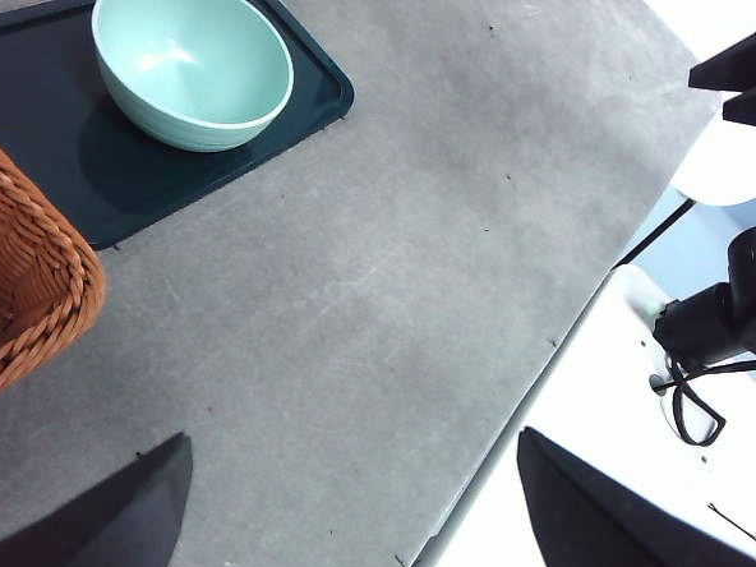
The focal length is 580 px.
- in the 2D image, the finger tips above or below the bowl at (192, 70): below
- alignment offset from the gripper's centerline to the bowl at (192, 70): 11.8 centimeters left, then 8.4 centimeters up
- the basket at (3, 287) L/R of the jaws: left
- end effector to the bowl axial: 34.1 centimeters
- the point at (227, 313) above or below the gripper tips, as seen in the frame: above
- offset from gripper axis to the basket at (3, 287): 17.7 centimeters left, then 2.1 centimeters down
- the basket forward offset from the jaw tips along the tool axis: 16.9 centimeters
